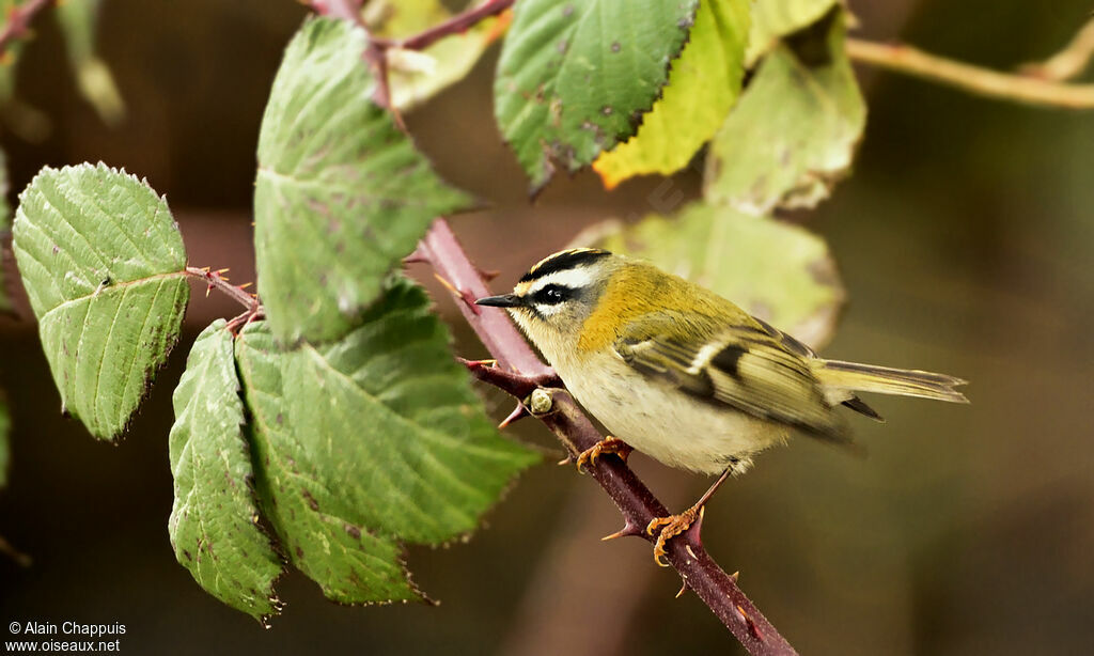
Side to side, the width of the blurred leaf at pixel (333, 187) is about 0.036 metres.
The overall length of the blurred leaf at pixel (333, 187) works out to 0.054 metres.
The span of the green leaf at pixel (370, 447) from edge to edge is 0.049 metres.
distance from the green leaf at pixel (370, 447) to the blurred leaf at pixel (333, 187) is roughly 0.047 metres
